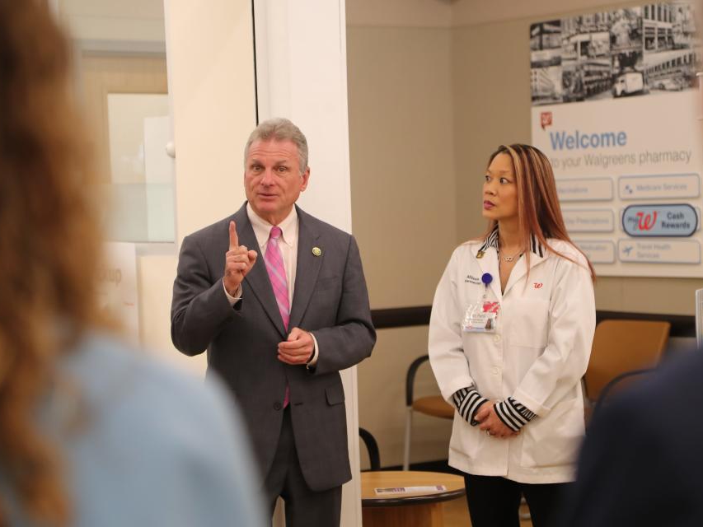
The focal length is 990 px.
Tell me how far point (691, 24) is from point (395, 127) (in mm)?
2187

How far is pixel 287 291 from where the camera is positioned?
334 cm

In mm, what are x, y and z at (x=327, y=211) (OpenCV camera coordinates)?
(-92, -203, 3829)

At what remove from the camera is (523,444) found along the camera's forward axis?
357 centimetres

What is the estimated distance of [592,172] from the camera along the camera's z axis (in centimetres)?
674

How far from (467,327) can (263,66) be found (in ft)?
4.22

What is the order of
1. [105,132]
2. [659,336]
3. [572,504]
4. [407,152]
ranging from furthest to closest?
1. [407,152]
2. [659,336]
3. [105,132]
4. [572,504]

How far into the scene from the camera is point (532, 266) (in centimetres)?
370

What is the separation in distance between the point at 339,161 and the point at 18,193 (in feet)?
10.3

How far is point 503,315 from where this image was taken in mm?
3660

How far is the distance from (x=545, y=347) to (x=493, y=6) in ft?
13.8

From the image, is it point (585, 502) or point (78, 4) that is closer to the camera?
point (585, 502)

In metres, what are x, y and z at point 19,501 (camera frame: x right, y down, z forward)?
(-0.24, 0.17, 0.71)

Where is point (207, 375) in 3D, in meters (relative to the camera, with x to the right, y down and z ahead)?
(-0.49, 0.38, 3.38)

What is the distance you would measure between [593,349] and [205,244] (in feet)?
12.1

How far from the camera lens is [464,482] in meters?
4.04

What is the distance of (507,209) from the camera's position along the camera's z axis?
3775 mm

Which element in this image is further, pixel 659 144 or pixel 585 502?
pixel 659 144

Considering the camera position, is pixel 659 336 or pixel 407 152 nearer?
pixel 659 336

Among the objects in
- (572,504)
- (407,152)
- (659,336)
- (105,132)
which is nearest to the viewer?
(572,504)

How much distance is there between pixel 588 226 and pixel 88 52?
395cm

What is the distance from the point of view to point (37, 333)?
2.38 feet

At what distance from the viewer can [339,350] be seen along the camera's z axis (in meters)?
3.26
